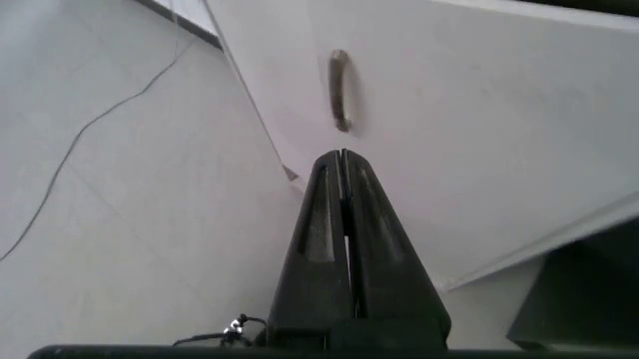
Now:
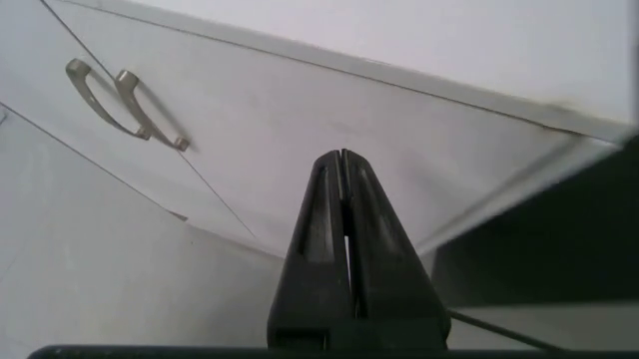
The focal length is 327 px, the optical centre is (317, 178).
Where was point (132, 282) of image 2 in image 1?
[237, 219]
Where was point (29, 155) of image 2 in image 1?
[184, 96]
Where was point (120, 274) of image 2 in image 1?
[229, 210]
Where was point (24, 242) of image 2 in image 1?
[165, 163]
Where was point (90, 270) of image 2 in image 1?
[207, 200]
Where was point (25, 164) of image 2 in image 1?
[180, 102]
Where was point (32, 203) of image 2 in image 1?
[178, 135]
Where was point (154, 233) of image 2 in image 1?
[264, 184]
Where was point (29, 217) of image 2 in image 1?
[173, 145]
